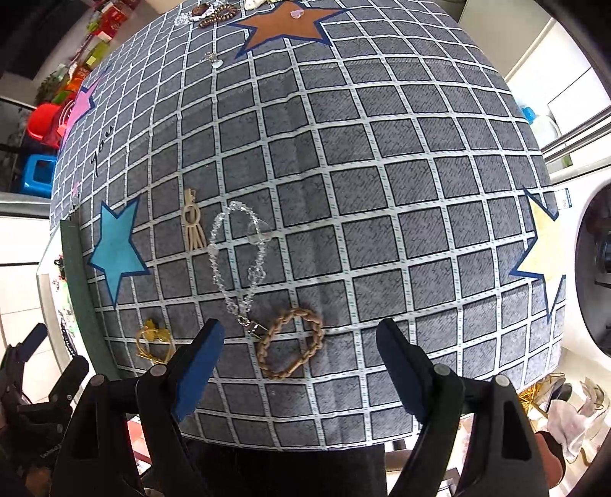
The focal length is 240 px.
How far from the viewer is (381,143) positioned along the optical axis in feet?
0.528

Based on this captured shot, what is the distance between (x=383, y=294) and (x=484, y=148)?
0.164 metres

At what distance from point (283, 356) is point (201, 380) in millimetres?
107

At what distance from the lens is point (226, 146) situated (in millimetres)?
183

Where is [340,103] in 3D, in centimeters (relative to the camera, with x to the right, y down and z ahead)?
(3.4, -13.4, 16.5)

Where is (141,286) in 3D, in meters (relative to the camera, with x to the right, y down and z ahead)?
(-0.164, 0.026, 0.204)

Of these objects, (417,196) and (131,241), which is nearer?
(417,196)

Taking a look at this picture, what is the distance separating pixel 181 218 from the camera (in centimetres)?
19.2

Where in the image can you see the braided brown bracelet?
(289, 342)

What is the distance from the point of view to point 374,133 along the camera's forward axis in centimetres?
16.1

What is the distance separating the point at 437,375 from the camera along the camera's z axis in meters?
0.064

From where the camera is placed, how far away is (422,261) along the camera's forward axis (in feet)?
0.519

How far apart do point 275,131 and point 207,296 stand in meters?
0.150

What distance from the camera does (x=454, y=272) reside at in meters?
0.154

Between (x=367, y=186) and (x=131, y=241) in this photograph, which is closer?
(x=367, y=186)

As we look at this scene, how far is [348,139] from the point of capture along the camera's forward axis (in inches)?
6.49

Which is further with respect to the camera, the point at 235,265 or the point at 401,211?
the point at 235,265

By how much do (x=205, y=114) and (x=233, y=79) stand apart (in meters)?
0.049
